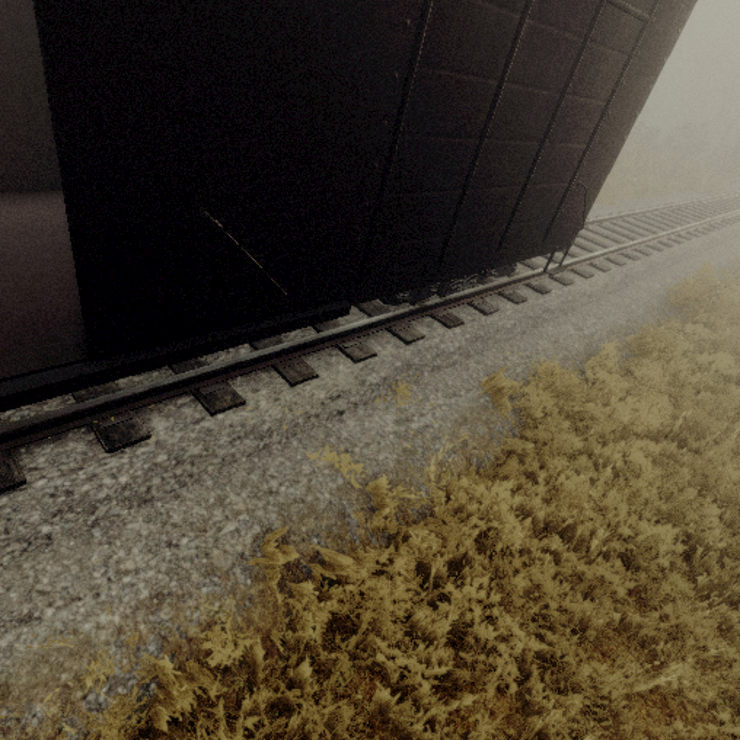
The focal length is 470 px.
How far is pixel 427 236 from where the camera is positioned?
5.22 metres

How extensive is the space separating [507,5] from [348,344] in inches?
152

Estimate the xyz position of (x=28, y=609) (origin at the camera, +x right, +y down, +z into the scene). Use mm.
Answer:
(-2385, 1673, 3083)

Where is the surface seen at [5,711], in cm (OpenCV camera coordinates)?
(-224, 210, 270)

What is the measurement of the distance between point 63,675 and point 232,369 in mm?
3112

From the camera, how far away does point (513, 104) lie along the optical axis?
16.3ft

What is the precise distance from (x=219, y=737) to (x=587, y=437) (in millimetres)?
5824

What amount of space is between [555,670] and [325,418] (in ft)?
10.5

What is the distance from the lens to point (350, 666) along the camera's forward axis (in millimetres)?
3820

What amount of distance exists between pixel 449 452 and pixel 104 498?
3661 mm

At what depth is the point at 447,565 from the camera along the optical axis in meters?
4.66

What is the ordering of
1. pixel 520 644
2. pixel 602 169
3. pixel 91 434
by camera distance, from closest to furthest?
pixel 520 644 < pixel 91 434 < pixel 602 169

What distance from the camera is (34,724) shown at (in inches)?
108

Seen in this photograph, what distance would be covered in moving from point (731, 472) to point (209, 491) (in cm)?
679

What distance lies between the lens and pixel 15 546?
334cm

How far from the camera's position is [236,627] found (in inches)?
141

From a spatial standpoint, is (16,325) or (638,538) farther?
(638,538)

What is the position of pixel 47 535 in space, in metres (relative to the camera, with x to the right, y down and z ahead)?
(-2.53, 1.30, 3.48)

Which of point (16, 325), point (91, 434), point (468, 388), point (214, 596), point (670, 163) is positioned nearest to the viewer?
point (16, 325)

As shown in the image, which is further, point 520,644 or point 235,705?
point 520,644

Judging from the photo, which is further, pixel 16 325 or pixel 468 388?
pixel 468 388

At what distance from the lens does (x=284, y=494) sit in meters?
4.39

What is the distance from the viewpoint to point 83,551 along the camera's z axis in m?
3.50
